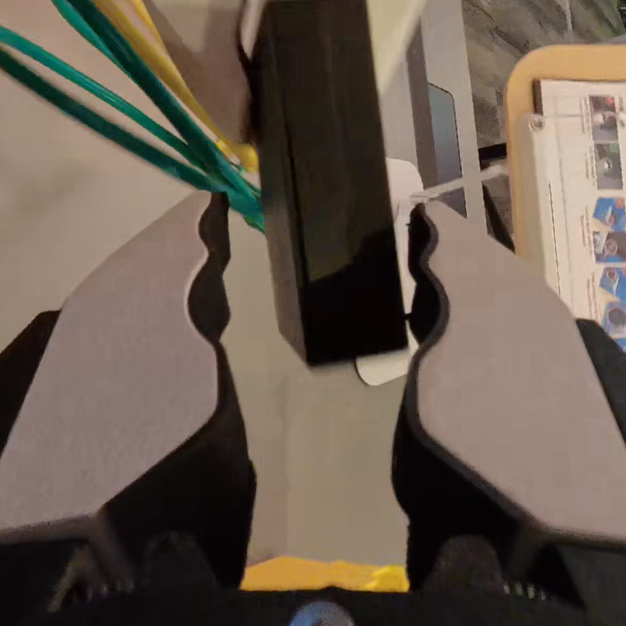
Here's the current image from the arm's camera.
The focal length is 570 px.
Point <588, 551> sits 6.4 cm from the camera.
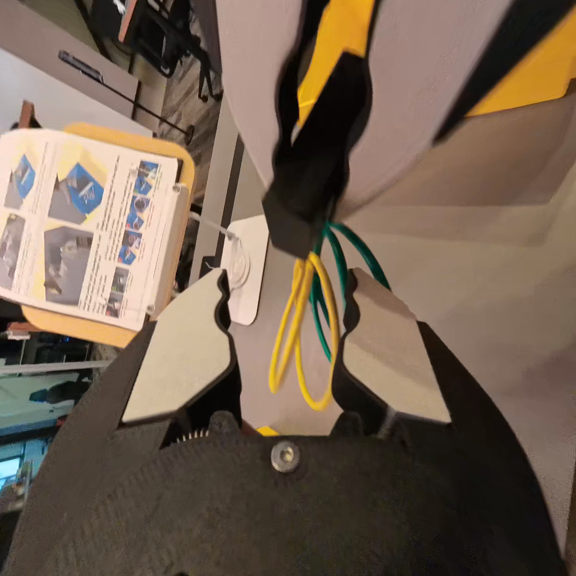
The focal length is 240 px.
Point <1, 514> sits 74.7 cm from the camera.
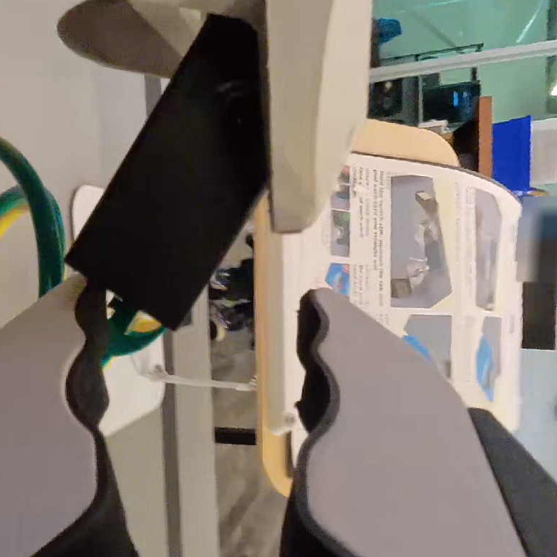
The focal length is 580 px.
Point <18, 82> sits 42.3 cm from the camera.
